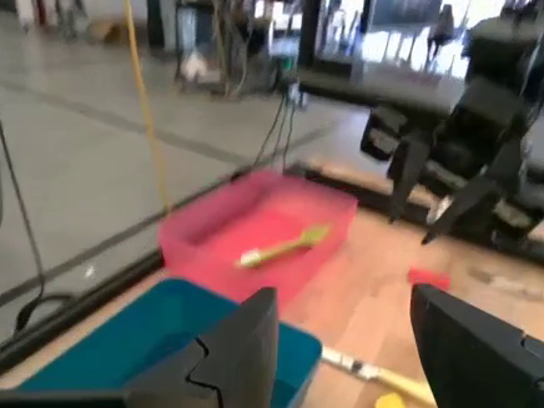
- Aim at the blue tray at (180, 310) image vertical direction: Down
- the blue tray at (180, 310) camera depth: 0.44 meters
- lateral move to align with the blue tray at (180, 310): Left 0.15 meters
